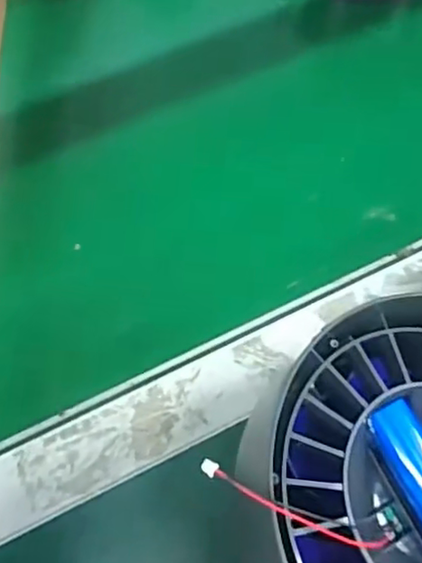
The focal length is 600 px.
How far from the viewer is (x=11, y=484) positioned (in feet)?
1.14

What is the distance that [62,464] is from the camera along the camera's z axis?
0.35 meters

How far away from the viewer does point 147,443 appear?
358 millimetres

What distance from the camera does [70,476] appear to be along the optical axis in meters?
0.35

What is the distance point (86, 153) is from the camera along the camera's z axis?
471 millimetres

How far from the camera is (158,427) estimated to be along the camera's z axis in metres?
0.36

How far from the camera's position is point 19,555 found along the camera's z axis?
0.36m

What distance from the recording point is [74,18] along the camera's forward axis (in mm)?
548

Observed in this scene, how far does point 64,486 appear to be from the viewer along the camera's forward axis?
348 millimetres
